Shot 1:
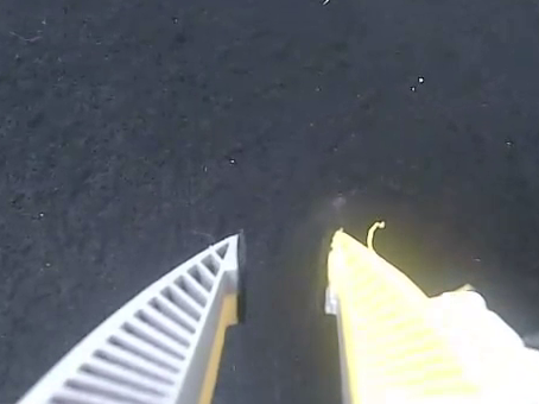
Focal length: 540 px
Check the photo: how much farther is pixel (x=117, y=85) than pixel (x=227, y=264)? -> 11.7 centimetres.
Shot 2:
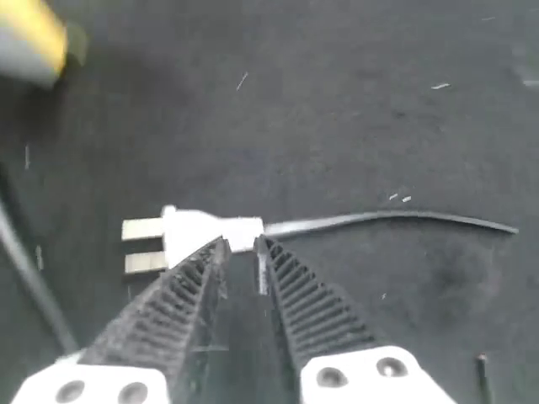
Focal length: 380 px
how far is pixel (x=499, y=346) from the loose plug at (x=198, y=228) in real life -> 14.8 centimetres.
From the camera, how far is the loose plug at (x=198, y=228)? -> 15.3 centimetres.
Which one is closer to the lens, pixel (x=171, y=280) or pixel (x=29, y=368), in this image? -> Pixel (x=171, y=280).
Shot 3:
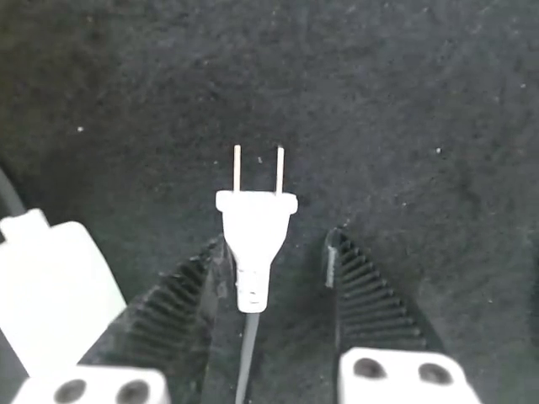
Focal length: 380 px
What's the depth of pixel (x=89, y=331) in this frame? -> 12.1 centimetres.
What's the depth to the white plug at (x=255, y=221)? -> 11.3 centimetres.
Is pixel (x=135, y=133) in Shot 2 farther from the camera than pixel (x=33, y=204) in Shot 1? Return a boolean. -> False
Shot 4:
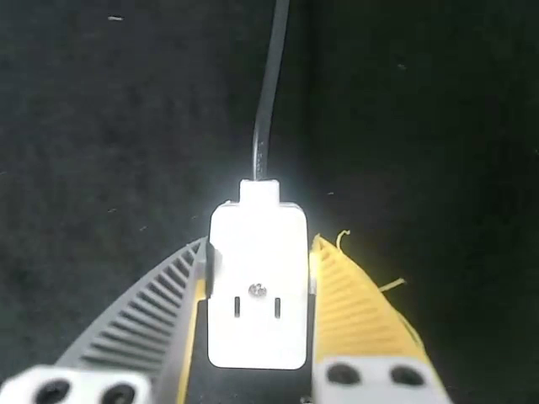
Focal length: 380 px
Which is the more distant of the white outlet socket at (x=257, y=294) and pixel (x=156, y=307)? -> The white outlet socket at (x=257, y=294).
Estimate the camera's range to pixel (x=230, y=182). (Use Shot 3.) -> 11.9 centimetres.
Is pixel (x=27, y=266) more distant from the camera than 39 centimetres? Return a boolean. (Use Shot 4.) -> False
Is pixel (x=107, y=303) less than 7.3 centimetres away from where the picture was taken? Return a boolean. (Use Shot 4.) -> False
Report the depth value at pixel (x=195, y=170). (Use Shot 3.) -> 11.8 centimetres.
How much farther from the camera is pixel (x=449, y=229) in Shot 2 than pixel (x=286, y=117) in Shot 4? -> 3.1 centimetres.
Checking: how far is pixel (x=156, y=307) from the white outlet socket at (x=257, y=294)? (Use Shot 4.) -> 3.8 centimetres.
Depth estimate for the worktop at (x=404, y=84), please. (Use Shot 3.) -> 11.0 centimetres.
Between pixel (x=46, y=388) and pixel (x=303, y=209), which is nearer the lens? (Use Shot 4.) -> Pixel (x=46, y=388).
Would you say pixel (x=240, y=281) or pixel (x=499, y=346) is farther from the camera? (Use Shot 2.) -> Pixel (x=499, y=346).
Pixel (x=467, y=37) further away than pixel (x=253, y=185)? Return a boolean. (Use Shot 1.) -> True
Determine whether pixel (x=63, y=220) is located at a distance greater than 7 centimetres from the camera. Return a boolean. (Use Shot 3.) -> True
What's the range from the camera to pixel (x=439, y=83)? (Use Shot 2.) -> 19.1 centimetres.
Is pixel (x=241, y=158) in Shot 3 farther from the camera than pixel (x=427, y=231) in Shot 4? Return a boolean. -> False
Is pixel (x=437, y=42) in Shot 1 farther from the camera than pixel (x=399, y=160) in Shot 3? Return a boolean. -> True
